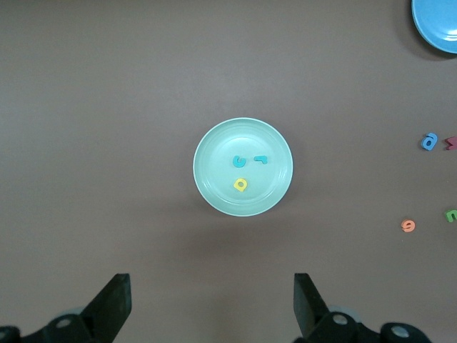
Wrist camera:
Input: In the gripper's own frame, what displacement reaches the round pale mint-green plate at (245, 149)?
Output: right: 39 millimetres, up: 77 millimetres, forward: 408 millimetres
